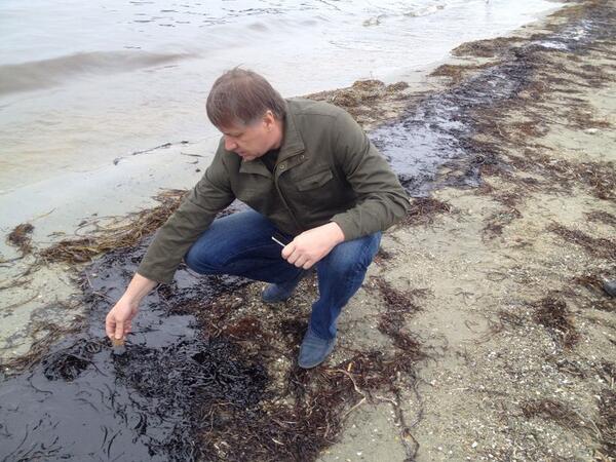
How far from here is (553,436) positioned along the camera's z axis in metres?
2.30

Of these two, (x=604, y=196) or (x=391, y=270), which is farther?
(x=604, y=196)

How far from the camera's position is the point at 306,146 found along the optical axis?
224 cm

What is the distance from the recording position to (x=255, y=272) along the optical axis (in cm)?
284

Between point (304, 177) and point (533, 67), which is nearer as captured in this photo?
point (304, 177)

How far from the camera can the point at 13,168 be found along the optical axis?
5.18m

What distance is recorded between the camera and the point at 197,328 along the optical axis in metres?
2.93

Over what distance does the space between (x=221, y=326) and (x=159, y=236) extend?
835mm

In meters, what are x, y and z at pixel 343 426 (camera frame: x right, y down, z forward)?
(0.18, 0.97, 2.36)

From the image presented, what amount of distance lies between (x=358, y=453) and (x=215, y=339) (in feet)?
3.53

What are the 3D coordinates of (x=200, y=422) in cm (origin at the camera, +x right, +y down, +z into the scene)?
(-53, 94, 233)

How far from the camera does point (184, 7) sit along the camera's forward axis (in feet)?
52.4

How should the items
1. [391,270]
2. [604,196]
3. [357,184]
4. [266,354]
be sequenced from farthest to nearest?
1. [604,196]
2. [391,270]
3. [266,354]
4. [357,184]

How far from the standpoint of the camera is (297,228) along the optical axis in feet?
8.43

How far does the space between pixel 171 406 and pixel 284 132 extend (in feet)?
4.84

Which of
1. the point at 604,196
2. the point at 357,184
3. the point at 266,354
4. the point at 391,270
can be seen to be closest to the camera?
the point at 357,184

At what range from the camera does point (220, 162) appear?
2355 mm

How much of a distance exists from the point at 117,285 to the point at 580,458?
286cm

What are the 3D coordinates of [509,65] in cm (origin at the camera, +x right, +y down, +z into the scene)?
(418, -343, 986)

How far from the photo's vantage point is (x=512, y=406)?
247 centimetres

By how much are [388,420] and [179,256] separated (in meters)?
1.33

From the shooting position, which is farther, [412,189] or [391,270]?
[412,189]

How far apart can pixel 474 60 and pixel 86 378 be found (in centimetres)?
1056
